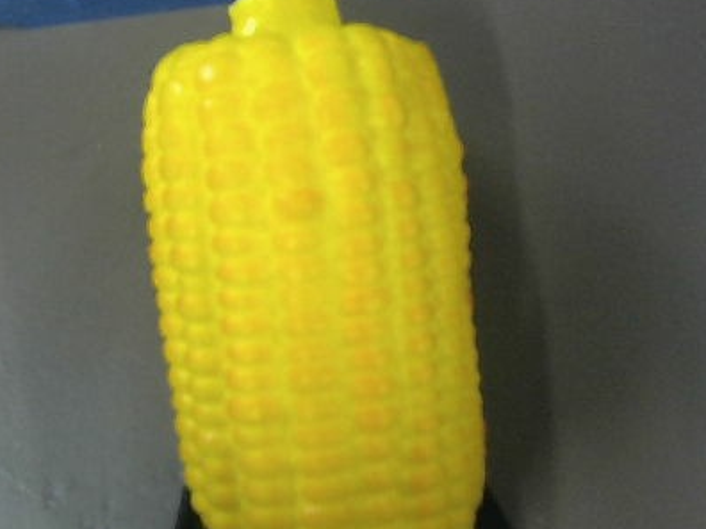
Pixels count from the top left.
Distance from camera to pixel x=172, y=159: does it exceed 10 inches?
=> no
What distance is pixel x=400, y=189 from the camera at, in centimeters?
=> approximately 12.3 centimeters
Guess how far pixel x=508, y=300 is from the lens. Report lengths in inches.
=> approximately 6.4 inches
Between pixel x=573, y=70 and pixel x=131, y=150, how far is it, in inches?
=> approximately 3.4 inches
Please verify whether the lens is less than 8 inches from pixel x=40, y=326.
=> yes
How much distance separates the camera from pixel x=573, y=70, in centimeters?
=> approximately 16.1 centimeters
